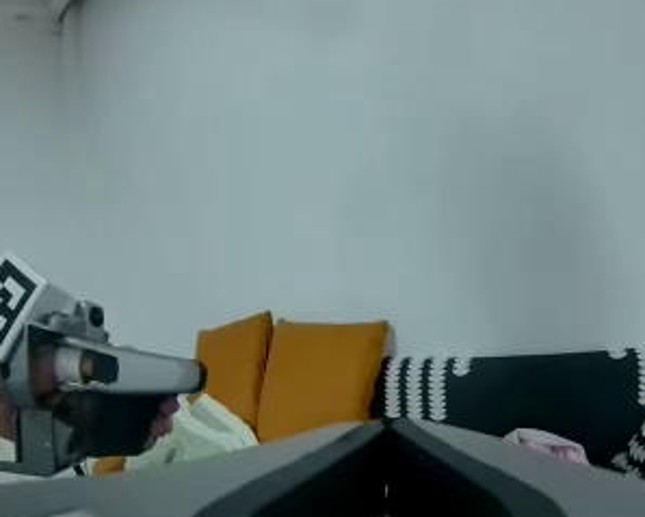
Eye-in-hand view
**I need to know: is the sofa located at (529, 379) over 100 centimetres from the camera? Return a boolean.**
False

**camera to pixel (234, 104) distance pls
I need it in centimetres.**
117.4 centimetres

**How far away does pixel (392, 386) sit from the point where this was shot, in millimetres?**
966 millimetres

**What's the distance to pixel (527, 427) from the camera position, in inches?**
28.8 inches

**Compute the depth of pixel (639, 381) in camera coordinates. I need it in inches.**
22.6 inches

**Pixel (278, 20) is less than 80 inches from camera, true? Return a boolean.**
True

